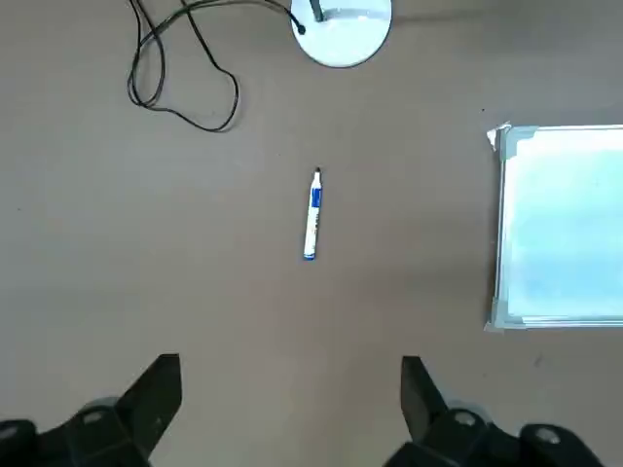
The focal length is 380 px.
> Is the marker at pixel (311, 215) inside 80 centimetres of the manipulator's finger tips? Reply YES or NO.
YES
